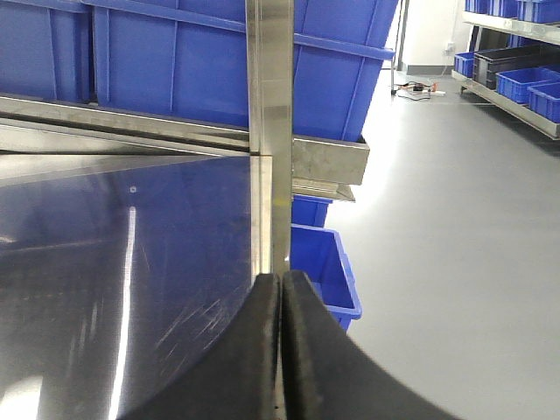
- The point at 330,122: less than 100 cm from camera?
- yes
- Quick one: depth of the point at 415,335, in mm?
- approx. 1375 mm
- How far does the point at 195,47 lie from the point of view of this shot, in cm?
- approx. 66.9 cm
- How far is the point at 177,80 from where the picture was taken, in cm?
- approx. 69.3 cm
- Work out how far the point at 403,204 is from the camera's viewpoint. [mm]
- approx. 2194 mm
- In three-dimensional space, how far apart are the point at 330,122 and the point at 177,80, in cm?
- approx. 25.7 cm
